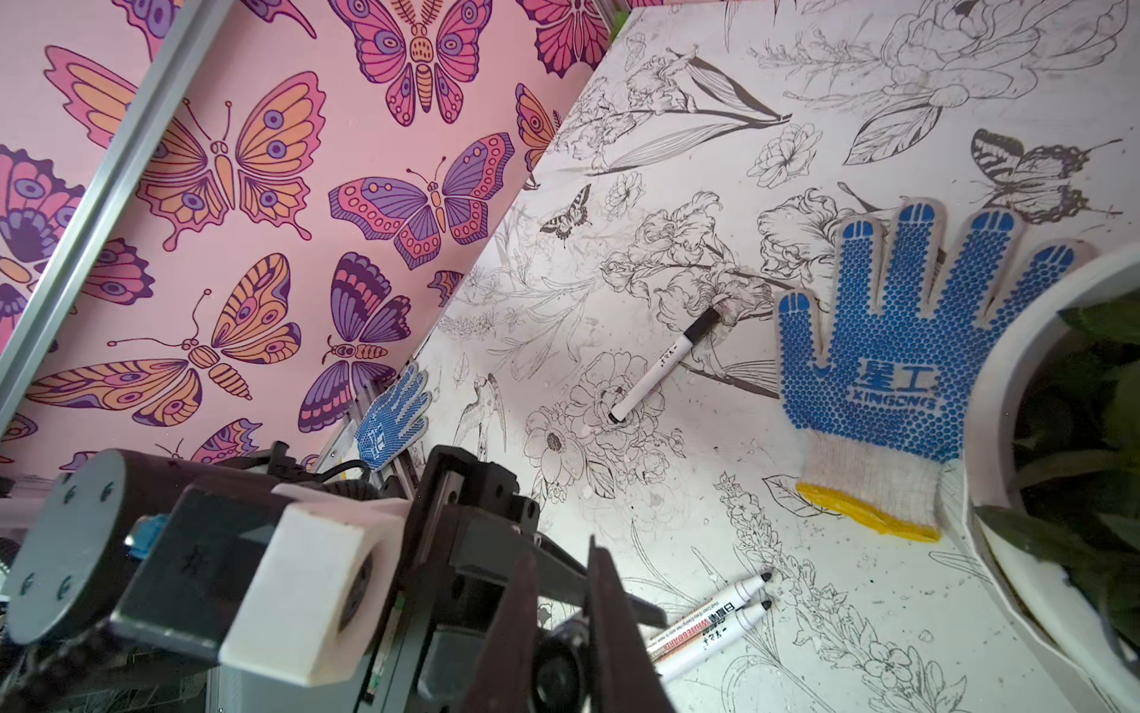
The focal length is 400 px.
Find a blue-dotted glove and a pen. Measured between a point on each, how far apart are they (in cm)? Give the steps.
Blue-dotted glove: pixel (876, 390), depth ≈ 27.9 cm
Pen: pixel (710, 315), depth ≈ 36.3 cm
Difference in the image plane ≈ 10.0 cm
Depth difference = 36.3 - 27.9 = 8.4 cm
Distance = √(difference in the image plane² + depth difference²) = √(10.0² + 8.4²) = 13.1 cm
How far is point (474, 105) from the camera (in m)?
0.615
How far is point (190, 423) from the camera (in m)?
0.609
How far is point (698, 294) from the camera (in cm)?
38.9
